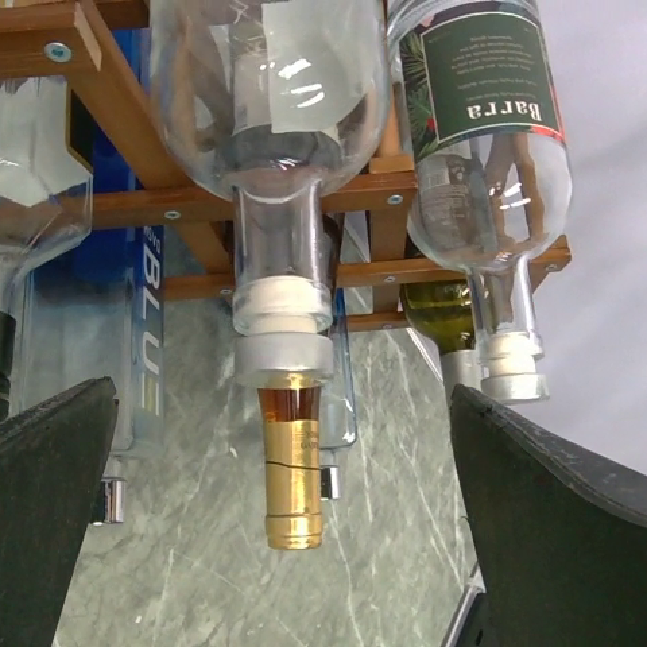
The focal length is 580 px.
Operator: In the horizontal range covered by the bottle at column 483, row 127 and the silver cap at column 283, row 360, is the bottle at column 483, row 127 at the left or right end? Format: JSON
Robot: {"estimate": "right"}
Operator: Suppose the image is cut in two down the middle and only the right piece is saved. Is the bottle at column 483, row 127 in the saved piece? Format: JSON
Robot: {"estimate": "yes"}
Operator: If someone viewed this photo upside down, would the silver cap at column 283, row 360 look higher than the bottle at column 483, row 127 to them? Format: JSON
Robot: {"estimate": "yes"}
